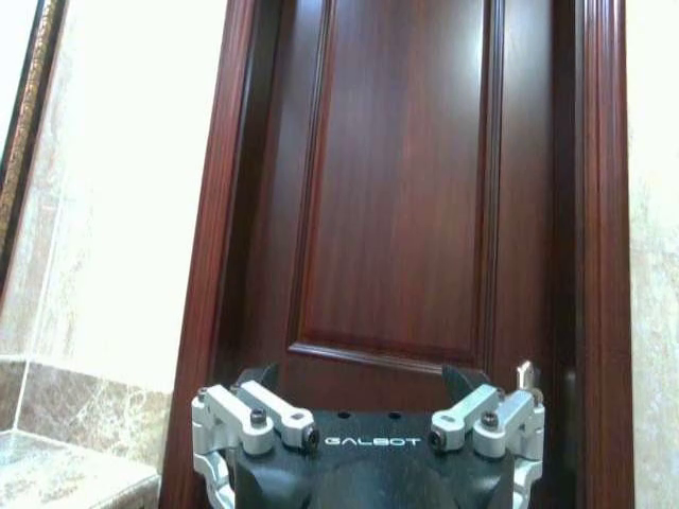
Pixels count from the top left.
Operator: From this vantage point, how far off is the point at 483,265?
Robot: about 0.746 metres
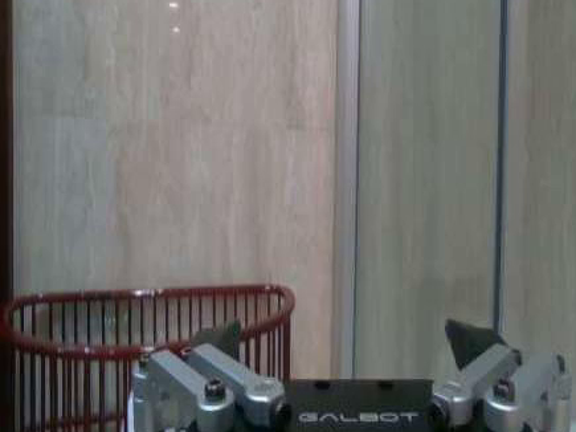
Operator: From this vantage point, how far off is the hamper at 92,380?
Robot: about 0.497 metres
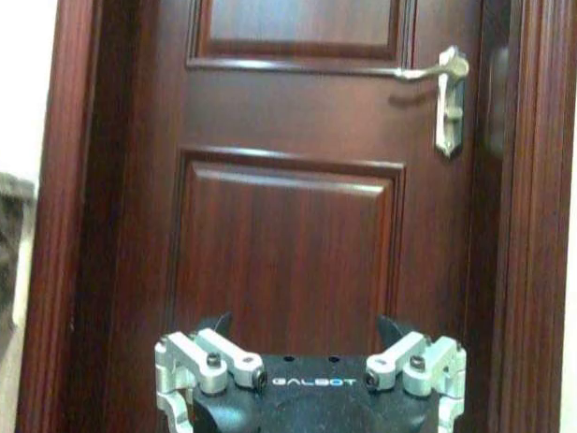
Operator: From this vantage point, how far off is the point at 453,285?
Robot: about 0.527 metres
